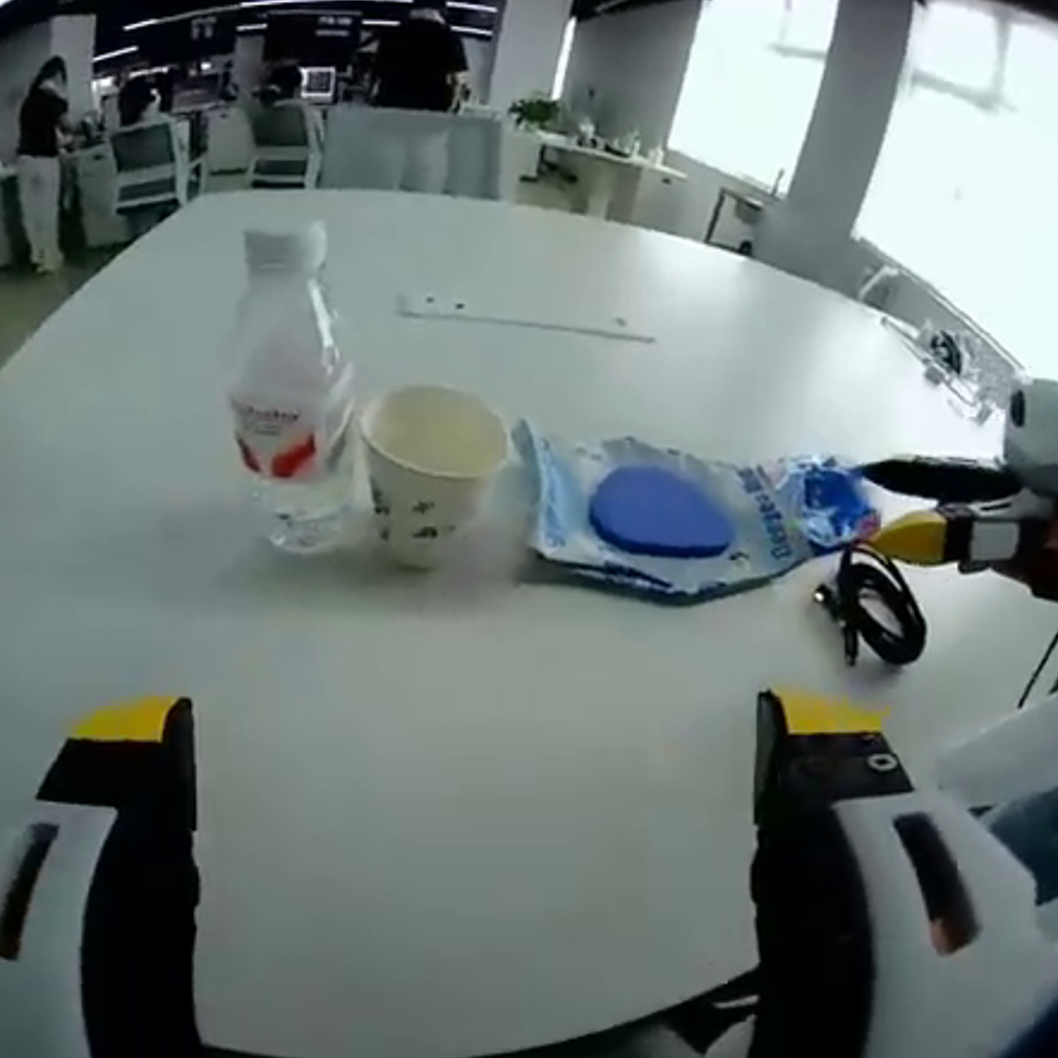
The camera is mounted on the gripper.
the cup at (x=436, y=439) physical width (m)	0.063
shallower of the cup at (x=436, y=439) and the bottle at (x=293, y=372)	bottle
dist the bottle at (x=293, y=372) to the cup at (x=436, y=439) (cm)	8.9
